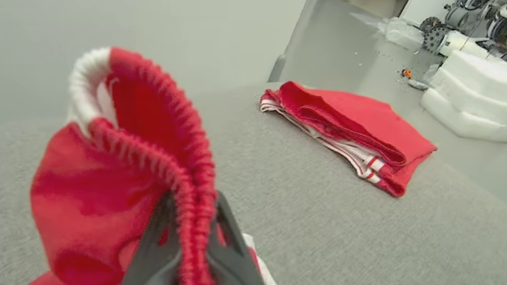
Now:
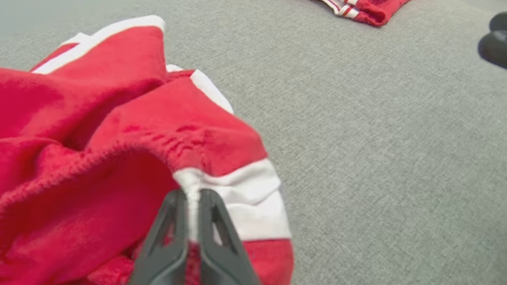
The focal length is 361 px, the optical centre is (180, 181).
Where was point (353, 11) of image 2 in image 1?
[375, 177]
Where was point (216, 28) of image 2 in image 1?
[252, 172]
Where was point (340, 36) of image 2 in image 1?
[365, 204]
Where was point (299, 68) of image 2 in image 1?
[333, 240]
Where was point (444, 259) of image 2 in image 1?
out of view
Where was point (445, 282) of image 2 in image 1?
out of view
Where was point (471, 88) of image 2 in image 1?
[479, 284]
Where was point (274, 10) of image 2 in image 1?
[303, 159]
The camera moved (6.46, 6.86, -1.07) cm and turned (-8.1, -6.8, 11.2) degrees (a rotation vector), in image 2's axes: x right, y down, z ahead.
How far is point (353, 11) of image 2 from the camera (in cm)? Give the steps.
Match in image 1: (375, 177)
Lens distortion: small
Corrected for the turn = (375, 177) rotated by (8.1, 6.8, -11.2) degrees = (429, 77)
Parallax in x = 429 - 353 = 76 px
Pixels from centre = 429 - 180 = 249 px
Depth = (focal length · move right - pixels from centre · move ahead) / parallax = (361 · 6.46 - 249 · (-1.07)) / 76 = (2332.06 - (-266.43)) / 76 = 2598.49 / 76 = 34.2 cm
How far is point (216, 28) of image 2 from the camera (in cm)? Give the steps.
Match in image 1: (252, 172)
Lens distortion: small
Corrected for the turn = (252, 172) rotated by (8.1, 6.8, -11.2) degrees = (291, 101)
Parallax in x = 291 - 216 = 75 px
Pixels from centre = 291 - 180 = 111 px
Depth = (focal length · move right - pixels from centre · move ahead) / parallax = (361 · 6.46 - 111 · (-1.07)) / 75 = (2332.06 - (-118.77)) / 75 = 2450.83 / 75 = 32.7 cm
